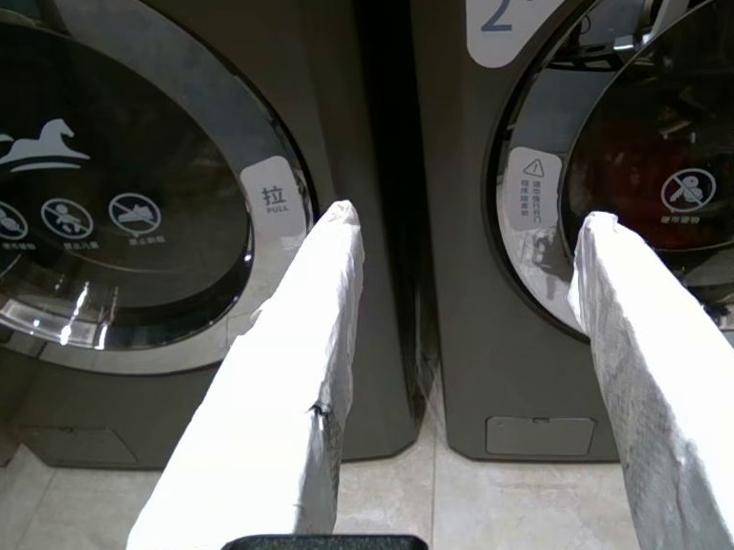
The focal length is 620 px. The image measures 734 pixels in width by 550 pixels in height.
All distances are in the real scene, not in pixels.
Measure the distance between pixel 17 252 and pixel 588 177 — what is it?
2.141 feet

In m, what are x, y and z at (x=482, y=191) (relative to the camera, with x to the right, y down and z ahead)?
(0.120, -0.089, 0.652)

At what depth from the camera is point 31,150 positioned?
667 mm

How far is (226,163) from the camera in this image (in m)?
0.66

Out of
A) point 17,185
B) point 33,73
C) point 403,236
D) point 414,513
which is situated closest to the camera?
point 33,73

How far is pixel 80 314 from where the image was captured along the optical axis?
32.87 inches

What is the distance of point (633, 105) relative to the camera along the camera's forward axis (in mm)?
571

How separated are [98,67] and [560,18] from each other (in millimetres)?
416

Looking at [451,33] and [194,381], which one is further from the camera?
[194,381]

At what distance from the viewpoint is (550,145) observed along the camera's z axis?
1.975ft

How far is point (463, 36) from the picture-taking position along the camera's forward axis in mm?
534

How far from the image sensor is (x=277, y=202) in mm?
685

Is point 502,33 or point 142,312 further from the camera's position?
point 142,312

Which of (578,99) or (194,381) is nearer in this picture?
(578,99)

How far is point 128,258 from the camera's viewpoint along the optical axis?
2.517ft

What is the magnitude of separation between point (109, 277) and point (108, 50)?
31.2 centimetres

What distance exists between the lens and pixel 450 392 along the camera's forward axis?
0.95 metres

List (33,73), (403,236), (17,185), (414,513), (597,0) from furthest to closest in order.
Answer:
(414,513) → (403,236) → (17,185) → (33,73) → (597,0)

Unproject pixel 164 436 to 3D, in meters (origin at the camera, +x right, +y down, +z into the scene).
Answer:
(-0.324, 0.258, 1.032)

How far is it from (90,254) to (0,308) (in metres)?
0.17

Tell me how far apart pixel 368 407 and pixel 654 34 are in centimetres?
65.9

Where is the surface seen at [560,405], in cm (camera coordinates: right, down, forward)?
(28.4, 19.1, 91.0)

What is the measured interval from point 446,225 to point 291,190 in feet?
0.58
